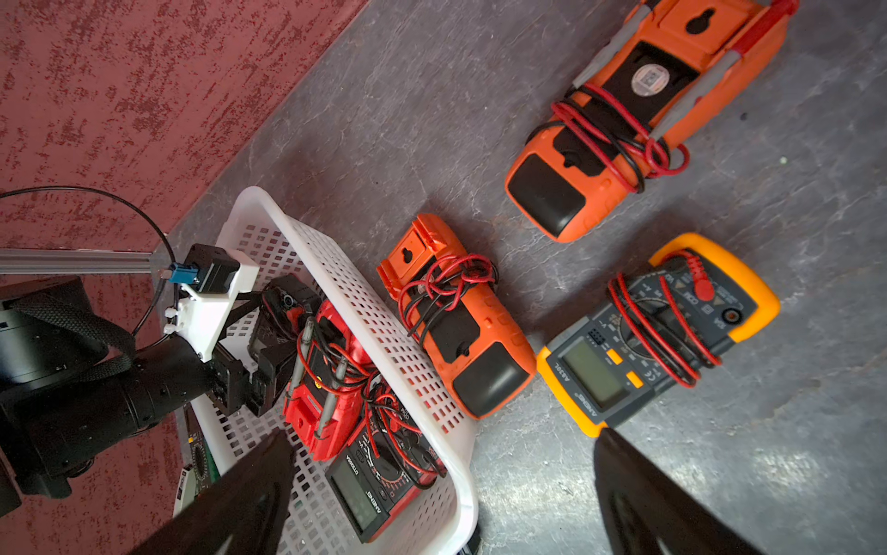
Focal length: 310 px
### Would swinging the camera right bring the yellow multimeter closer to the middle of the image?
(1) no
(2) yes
(2) yes

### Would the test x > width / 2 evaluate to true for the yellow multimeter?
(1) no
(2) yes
(2) yes

